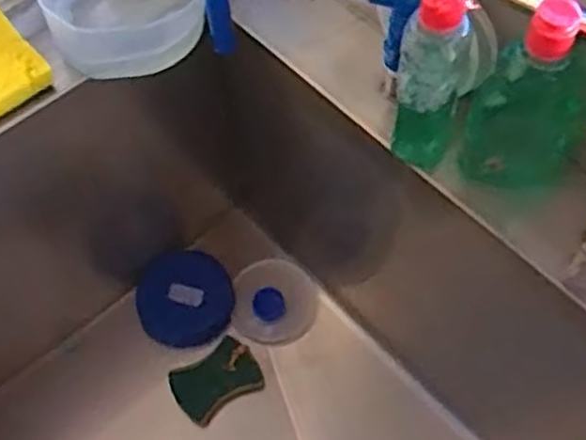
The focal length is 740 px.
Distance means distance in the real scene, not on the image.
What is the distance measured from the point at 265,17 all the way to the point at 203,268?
1.136 ft

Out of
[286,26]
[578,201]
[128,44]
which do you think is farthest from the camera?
[286,26]

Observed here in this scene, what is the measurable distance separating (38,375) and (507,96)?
2.138ft

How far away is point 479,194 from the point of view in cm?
58.3

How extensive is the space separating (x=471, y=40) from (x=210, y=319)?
1.771 ft

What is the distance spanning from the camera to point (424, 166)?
1.937 ft

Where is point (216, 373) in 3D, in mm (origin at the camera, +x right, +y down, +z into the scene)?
(-93, 186, 888)

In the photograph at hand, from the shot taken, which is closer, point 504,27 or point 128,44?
point 504,27

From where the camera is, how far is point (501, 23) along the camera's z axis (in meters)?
0.52

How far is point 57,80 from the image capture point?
641 millimetres

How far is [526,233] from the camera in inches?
22.77

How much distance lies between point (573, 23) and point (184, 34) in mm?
317

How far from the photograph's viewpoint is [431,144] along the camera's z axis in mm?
576

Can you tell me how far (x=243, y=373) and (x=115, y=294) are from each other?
201 millimetres

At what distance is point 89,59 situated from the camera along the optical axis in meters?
0.62

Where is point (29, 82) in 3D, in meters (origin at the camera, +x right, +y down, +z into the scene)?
(-0.221, -0.115, 0.609)

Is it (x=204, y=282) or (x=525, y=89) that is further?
(x=204, y=282)

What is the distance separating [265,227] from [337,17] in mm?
364

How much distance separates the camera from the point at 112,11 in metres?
0.66

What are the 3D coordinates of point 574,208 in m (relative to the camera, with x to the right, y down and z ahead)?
(0.209, -0.009, 0.556)

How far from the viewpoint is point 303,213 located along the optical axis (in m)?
0.97

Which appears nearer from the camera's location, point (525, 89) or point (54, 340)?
point (525, 89)

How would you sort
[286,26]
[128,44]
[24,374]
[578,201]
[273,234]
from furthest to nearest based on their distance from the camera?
1. [273,234]
2. [24,374]
3. [286,26]
4. [128,44]
5. [578,201]
